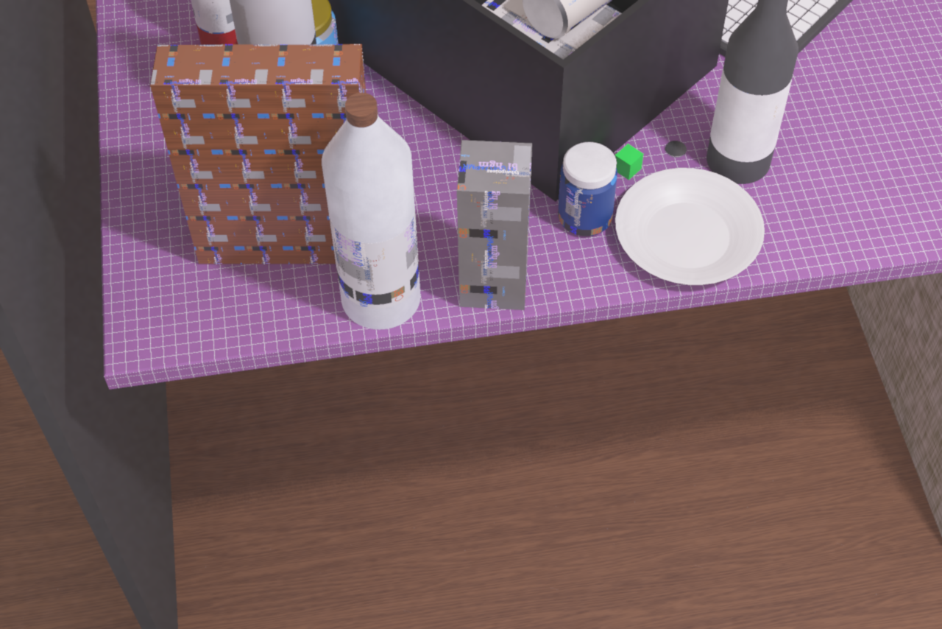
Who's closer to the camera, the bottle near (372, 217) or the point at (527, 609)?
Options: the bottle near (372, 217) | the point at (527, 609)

the bottle near (372, 217)

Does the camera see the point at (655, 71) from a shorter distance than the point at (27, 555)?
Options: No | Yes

Yes

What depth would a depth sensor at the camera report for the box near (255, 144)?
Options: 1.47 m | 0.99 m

1.47 m

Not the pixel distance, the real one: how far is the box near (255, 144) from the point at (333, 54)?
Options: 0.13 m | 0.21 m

0.13 m

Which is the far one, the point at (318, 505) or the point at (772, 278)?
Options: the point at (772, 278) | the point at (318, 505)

the point at (318, 505)

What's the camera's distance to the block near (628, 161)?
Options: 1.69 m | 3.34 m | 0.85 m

1.69 m

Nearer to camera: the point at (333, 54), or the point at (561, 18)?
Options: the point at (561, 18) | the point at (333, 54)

the point at (333, 54)

